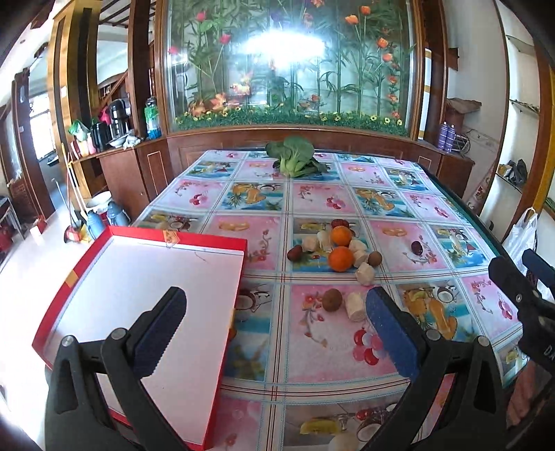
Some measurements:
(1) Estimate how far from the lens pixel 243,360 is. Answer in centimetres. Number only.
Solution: 18.1
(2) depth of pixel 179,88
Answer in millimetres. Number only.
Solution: 1131
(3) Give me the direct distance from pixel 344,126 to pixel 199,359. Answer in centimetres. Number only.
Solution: 144.4
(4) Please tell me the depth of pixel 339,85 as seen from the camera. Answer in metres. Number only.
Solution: 1.134
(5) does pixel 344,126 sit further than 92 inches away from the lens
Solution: No
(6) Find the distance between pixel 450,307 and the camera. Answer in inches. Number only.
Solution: 8.1
